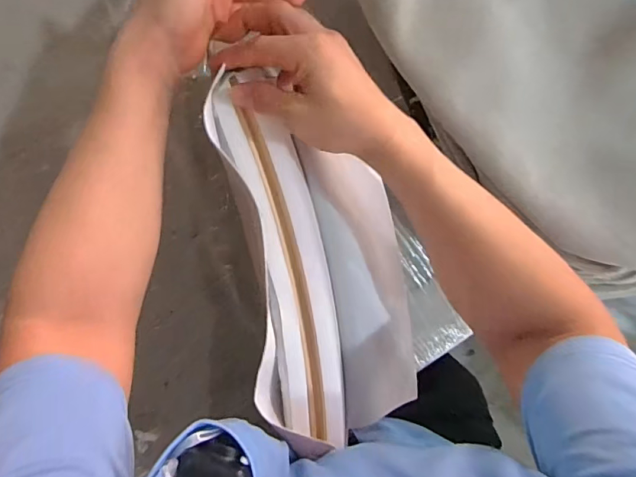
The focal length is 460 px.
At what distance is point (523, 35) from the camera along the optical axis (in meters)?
0.47

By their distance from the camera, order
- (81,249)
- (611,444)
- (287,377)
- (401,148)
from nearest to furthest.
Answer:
(611,444)
(81,249)
(401,148)
(287,377)

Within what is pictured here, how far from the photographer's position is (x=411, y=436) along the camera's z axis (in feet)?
1.92

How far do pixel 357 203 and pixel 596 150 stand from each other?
0.805 ft

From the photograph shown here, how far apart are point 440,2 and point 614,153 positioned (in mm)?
228

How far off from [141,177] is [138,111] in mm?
50

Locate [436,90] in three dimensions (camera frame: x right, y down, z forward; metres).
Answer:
(0.118, -0.147, 0.466)

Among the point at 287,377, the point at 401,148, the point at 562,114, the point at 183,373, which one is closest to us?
the point at 401,148

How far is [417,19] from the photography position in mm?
454

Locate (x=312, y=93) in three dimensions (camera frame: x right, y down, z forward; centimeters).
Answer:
(-0.4, -10.9, 34.9)

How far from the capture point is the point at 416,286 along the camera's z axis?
0.62 m

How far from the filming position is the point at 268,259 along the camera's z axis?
1.360 feet

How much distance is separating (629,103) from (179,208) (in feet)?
1.69

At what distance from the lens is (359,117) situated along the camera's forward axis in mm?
352

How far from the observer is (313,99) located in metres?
0.35

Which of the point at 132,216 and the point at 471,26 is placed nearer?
the point at 132,216

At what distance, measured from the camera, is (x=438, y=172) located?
37.1cm

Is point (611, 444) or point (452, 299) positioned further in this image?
point (452, 299)

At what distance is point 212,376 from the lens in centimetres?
64.2

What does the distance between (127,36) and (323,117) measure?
0.503 ft

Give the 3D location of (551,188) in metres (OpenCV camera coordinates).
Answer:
(0.233, -0.050, 0.475)

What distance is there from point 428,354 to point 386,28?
0.43 m

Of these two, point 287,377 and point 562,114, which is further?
point 562,114
